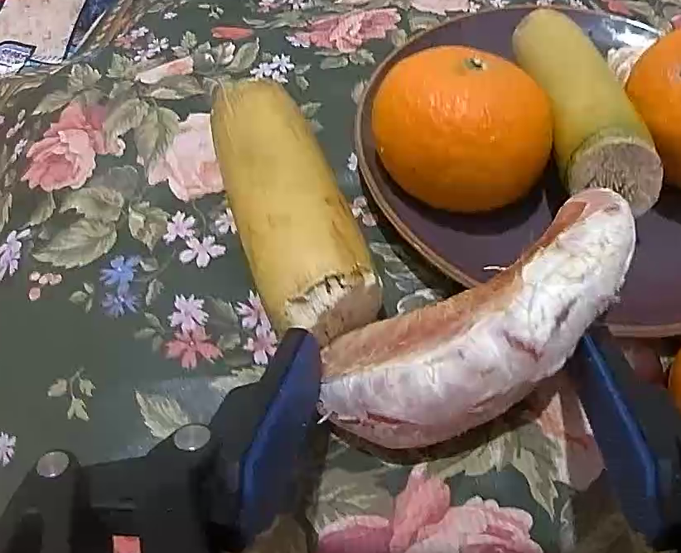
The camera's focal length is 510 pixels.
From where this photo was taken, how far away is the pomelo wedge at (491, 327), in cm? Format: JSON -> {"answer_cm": 10.3}
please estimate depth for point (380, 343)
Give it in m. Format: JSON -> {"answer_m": 0.122}
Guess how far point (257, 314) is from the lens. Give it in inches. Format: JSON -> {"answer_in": 6.4}
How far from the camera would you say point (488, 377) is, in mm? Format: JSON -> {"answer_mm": 103}
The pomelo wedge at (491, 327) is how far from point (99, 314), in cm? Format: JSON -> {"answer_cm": 12.5}
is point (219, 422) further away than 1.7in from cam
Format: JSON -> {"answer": true}
